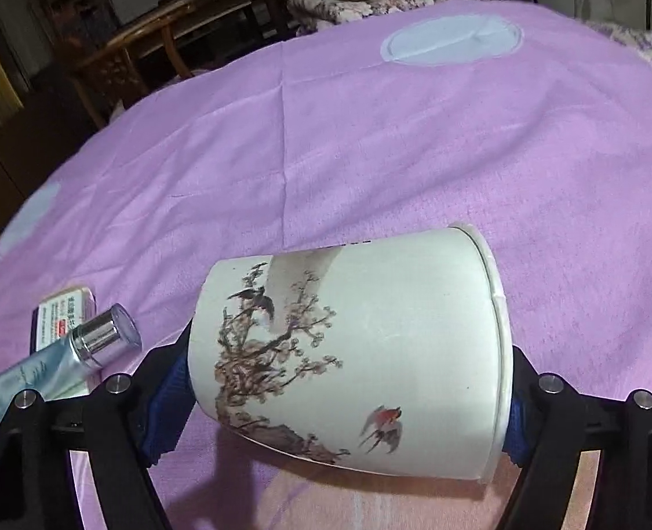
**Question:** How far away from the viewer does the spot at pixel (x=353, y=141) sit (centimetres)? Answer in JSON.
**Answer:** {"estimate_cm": 22.6}

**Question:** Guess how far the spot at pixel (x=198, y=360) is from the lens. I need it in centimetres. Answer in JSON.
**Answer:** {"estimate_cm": 9.6}

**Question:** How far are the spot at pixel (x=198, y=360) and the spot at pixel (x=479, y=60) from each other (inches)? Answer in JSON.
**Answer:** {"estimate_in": 12.1}

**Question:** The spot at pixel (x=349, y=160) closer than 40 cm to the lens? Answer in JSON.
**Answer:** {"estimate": true}

